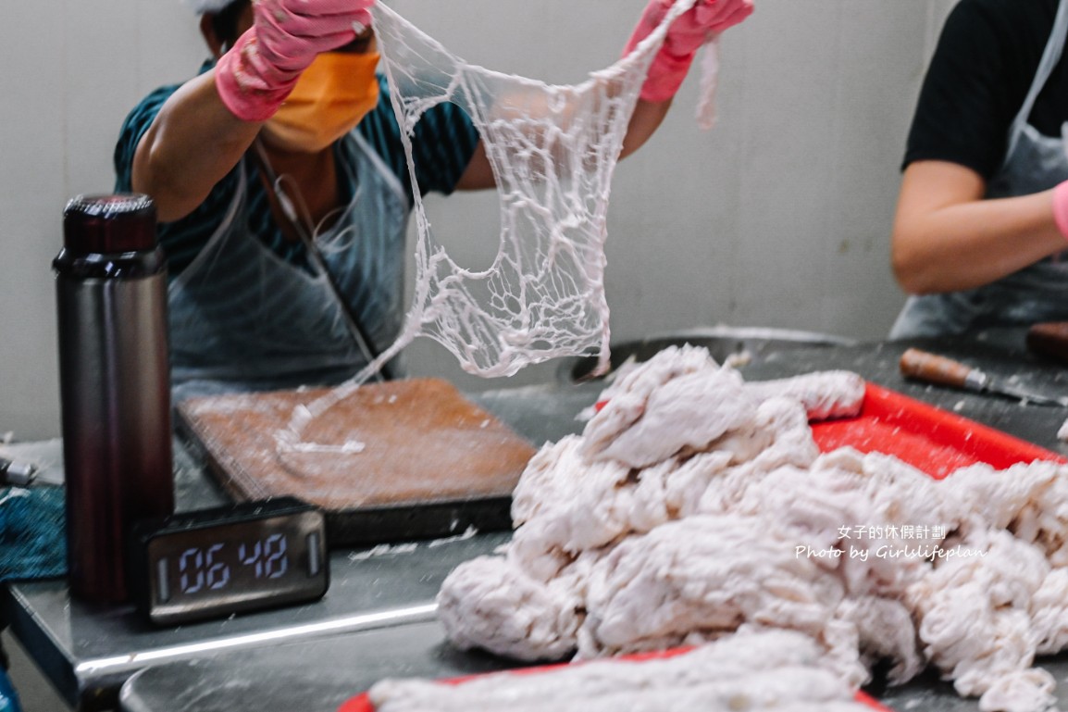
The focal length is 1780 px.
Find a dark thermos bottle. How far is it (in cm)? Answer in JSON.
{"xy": [113, 384], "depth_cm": 113.8}
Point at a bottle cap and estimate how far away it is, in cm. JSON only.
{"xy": [109, 223], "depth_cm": 111.8}
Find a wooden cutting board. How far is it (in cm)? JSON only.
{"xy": [366, 458], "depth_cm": 134.3}
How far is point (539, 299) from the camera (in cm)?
128.4
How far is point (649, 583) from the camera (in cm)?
105.2
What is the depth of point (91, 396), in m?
1.138
